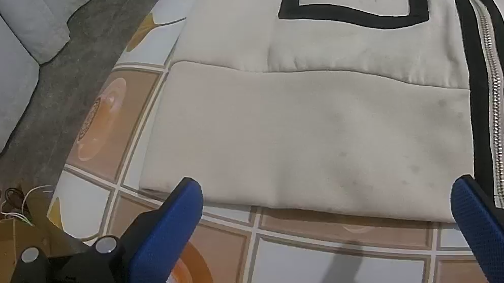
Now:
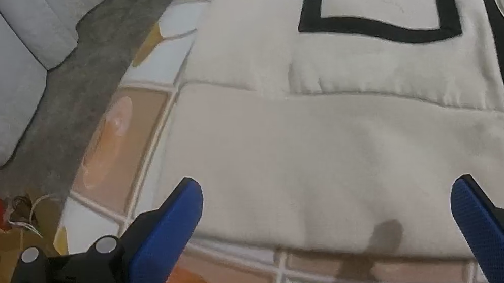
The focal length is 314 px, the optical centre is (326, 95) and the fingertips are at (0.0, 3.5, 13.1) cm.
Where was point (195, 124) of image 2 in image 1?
[182, 99]
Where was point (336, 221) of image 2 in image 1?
[306, 184]
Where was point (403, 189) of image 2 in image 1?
[368, 157]
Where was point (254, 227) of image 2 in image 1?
[232, 190]
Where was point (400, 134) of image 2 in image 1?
[367, 107]
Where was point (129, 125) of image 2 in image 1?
[122, 102]
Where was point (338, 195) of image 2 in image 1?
[308, 160]
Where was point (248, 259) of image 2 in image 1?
[225, 219]
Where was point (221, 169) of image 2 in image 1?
[204, 138]
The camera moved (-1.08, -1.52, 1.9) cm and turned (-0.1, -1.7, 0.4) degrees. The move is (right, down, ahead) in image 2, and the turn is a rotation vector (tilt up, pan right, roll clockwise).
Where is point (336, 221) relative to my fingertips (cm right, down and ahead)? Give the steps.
In image 1: (306, 184)
Lens distortion: too large to triangulate
Depth: about 14.6 cm
Right of the camera: about 0.5 cm
Down from the camera: about 6.3 cm
Offset = (right, down, depth) - fingertips = (0.5, 6.3, 14.6) - (0.0, 3.5, 13.1) = (0.5, 2.8, 1.5) cm
Is that point where the fingertips would close? no
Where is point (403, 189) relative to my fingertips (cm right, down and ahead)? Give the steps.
In image 1: (368, 157)
Lens distortion: too large to triangulate
Depth: about 15.4 cm
Right of the camera: about 4.0 cm
Down from the camera: about 4.9 cm
Offset = (right, down, depth) - fingertips = (4.0, 4.9, 15.4) - (0.0, 3.5, 13.1) = (4.0, 1.4, 2.3) cm
Is that point where the fingertips would close? no
